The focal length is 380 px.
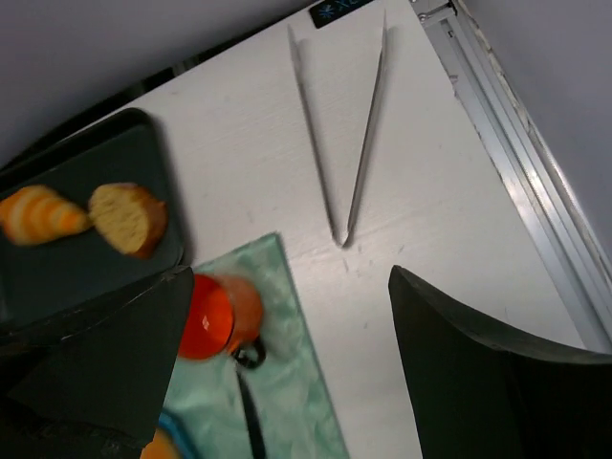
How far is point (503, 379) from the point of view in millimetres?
66

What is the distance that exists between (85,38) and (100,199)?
7.58 inches

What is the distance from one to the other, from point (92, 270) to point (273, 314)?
0.270m

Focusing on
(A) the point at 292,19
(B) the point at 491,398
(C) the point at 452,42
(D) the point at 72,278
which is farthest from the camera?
(D) the point at 72,278

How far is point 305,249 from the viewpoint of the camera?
0.433 metres

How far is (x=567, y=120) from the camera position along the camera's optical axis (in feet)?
1.162

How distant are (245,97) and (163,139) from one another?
12.6cm

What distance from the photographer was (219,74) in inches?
19.45

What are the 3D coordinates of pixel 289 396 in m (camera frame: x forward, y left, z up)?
(0.416, 0.019, -0.180)

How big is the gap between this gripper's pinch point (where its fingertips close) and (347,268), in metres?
0.275

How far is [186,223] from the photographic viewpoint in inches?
18.87

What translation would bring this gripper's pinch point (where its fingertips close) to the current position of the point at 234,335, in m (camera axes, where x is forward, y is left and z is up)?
(0.209, 0.062, -0.079)

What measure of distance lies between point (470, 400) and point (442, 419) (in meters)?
0.020

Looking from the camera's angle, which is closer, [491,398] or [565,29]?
[491,398]

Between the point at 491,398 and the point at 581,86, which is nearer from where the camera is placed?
the point at 491,398

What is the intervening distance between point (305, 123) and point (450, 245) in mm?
220

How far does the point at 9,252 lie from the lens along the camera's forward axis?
1.810 feet

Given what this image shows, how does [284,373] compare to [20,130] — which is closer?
[284,373]

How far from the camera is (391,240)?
410 millimetres

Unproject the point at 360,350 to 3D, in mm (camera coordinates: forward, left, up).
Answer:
(404, -59, -124)

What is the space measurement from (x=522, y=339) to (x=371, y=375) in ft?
1.126

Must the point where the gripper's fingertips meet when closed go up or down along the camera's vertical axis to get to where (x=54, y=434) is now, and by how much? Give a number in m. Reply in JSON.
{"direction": "down", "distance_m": 0.022}

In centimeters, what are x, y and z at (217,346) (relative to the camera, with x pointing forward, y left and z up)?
(38.0, 9.0, -11.3)

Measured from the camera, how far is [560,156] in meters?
0.384

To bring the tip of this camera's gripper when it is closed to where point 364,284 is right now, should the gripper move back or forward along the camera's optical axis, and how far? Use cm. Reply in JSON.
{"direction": "forward", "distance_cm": 26.2}

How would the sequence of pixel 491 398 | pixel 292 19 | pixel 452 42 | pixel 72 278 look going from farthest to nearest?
pixel 72 278, pixel 292 19, pixel 452 42, pixel 491 398

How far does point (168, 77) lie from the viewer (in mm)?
520
